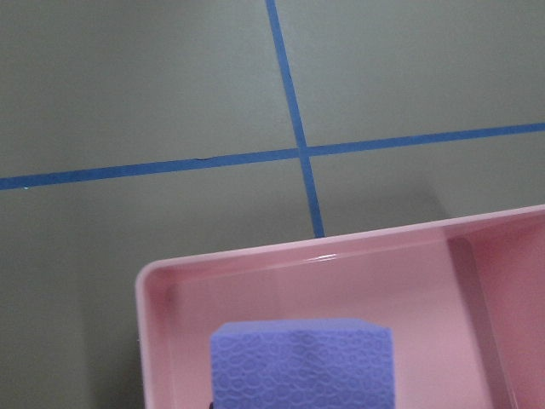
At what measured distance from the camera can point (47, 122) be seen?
342mm

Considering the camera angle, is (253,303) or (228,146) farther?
(228,146)

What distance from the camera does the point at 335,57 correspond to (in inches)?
16.53

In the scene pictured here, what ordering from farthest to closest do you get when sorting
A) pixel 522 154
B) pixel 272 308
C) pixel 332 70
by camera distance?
pixel 522 154
pixel 332 70
pixel 272 308

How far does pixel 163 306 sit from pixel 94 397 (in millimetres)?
85

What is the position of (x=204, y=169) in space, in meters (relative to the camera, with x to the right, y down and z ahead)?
(-0.062, -0.034, 0.363)

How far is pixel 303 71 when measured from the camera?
408 mm

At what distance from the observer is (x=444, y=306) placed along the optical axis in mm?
380

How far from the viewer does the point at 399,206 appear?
0.397m

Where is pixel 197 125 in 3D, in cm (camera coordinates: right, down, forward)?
(-7.1, -7.5, 37.0)

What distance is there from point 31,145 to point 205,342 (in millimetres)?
223

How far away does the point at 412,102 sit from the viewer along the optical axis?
42.8 cm

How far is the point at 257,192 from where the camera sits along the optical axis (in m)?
0.369

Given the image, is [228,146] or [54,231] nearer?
[54,231]

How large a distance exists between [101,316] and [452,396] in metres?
0.318

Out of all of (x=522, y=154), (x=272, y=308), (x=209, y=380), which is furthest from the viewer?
(x=522, y=154)

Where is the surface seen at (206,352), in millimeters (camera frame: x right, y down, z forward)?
(-54, 121, 327)

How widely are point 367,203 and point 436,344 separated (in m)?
0.147

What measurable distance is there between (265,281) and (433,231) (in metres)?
0.146

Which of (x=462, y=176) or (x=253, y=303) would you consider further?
(x=462, y=176)

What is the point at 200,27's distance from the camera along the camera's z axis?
39.3cm

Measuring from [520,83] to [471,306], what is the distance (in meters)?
0.277

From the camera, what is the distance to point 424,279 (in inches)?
15.03
